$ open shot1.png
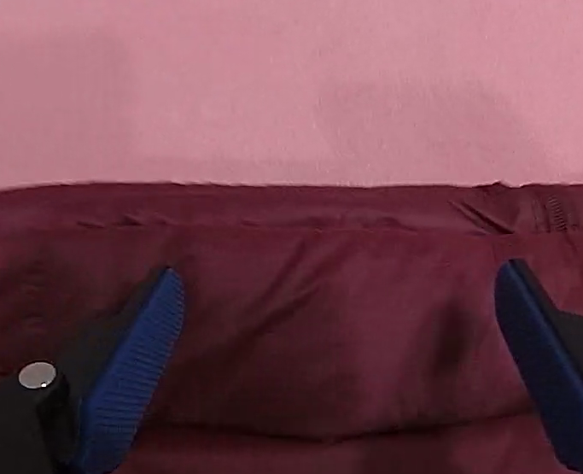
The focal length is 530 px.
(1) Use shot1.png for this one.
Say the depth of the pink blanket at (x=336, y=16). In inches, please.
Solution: 10.3 inches.
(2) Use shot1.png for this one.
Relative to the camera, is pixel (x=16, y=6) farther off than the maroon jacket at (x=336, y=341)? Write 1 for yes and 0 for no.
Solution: 1
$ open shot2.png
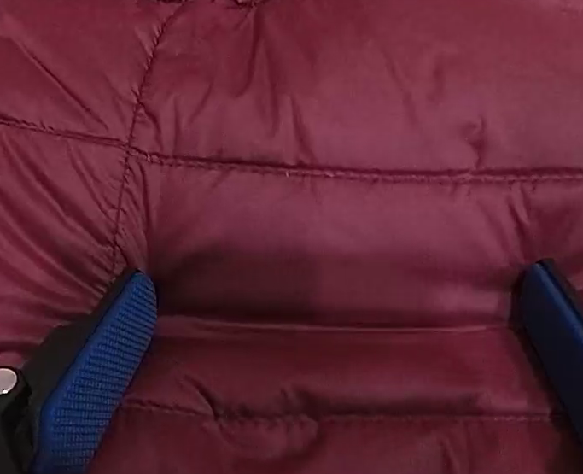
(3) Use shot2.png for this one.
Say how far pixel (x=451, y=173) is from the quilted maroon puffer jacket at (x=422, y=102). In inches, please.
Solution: 0.7 inches.
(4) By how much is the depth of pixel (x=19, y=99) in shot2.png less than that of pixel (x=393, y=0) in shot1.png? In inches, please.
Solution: 5.4 inches.
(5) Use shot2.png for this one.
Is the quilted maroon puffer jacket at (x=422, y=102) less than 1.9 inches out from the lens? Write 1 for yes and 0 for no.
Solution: 0
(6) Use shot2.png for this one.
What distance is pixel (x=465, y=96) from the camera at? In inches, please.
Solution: 4.6 inches.
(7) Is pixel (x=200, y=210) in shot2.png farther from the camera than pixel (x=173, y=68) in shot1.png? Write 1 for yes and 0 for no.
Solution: 0
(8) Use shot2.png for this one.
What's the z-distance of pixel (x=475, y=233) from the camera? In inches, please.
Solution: 4.4 inches.
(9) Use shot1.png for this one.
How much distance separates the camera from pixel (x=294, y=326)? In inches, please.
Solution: 5.1 inches.
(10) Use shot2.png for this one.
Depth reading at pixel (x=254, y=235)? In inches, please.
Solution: 4.5 inches.
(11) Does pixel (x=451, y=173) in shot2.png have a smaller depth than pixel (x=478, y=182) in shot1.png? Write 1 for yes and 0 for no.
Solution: 1
